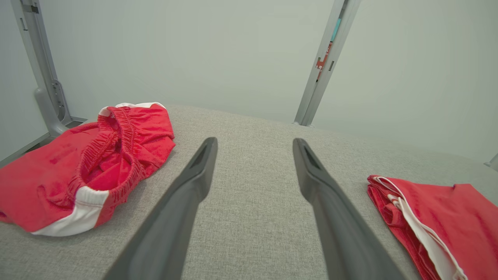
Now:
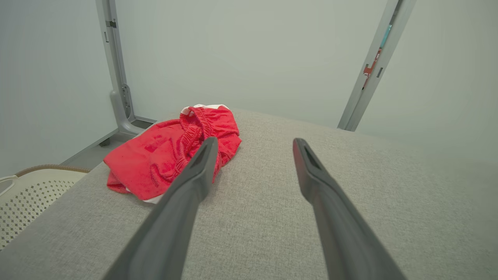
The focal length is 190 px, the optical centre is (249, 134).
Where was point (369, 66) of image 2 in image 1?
[321, 59]
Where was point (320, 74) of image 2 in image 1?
[274, 68]
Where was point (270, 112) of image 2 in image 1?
[226, 108]
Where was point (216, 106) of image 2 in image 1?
[148, 104]
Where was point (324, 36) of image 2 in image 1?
[276, 28]
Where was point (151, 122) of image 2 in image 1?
hidden
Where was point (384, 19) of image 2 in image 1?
[334, 12]
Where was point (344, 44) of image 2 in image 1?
[296, 37]
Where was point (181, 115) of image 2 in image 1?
[99, 117]
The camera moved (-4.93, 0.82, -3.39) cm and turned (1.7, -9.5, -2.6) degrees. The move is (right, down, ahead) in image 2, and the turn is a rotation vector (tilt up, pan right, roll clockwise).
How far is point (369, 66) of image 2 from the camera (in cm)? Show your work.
In image 1: (321, 59)
Lens distortion: small
Corrected for the turn = (321, 59) rotated by (-1.7, 9.5, 2.6) degrees = (362, 64)
Disparity in x = 362 - 369 = -7 px, too small to triangulate
Depth ~ 65.8 cm
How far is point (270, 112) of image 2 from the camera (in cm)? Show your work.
In image 1: (226, 108)
Lens distortion: small
Corrected for the turn = (226, 108) rotated by (-1.7, 9.5, 2.6) degrees = (259, 114)
Disparity in x = 259 - 270 = -11 px
Pixels from centre = 259 - 249 = 10 px
Depth = (focal length * move right - pixels from centre * move ahead) / disparity = (190 * (-4.93) - 10 * (-3.39)) / (-11) = (-936.7 - (-33.9)) / (-11) = -902.8 / (-11) = 82.1 cm
